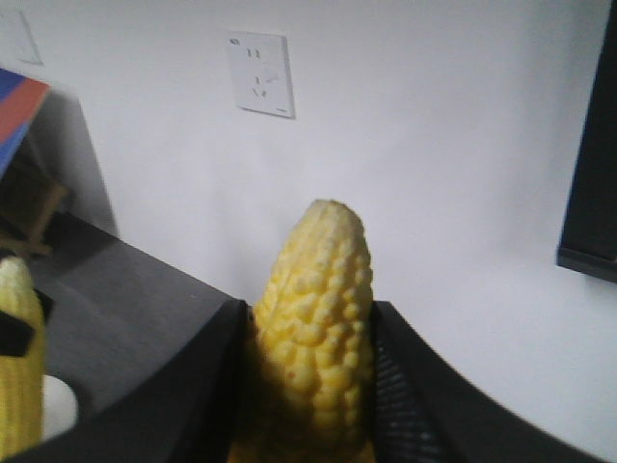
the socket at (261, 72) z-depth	54.3 cm
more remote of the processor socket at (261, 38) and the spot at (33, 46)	processor socket not visible
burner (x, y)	can't see any burner
